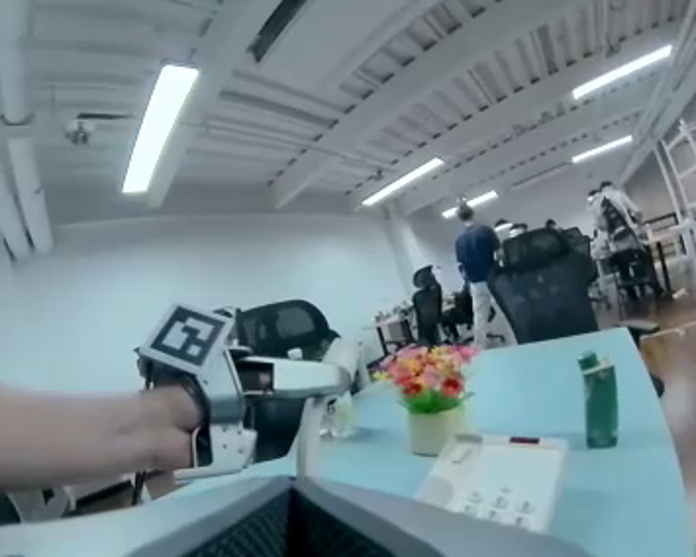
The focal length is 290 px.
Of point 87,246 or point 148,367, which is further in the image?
point 87,246

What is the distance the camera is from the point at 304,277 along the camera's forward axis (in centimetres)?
389.4

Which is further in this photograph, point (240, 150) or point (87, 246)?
point (240, 150)

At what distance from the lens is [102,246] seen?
7.692 ft

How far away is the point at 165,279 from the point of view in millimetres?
2690

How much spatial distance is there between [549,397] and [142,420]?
68.0cm

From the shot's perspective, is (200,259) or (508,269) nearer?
(508,269)

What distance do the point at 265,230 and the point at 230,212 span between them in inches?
19.79

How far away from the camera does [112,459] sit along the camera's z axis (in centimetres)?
15.7

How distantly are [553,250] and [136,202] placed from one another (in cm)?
356.2

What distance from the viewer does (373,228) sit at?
5.242 m

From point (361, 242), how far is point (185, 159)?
2924 mm

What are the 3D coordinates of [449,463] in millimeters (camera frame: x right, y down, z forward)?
(136, 226, 326)

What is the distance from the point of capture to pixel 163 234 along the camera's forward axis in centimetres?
281.4

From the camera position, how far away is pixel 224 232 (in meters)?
3.319

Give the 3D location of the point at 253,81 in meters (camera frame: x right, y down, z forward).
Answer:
(-0.733, -1.705, 2.261)

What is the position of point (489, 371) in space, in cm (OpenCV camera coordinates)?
(40.7, 25.2, 79.4)

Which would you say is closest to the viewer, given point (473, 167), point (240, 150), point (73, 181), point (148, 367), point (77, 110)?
point (148, 367)

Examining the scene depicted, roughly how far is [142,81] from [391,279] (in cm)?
431.4

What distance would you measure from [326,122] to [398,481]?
347.1 centimetres

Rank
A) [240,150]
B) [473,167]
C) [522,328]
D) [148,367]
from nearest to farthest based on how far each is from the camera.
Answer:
[148,367] < [522,328] < [240,150] < [473,167]

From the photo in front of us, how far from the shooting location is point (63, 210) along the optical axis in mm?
2138

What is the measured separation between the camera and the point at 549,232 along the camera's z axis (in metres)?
1.386
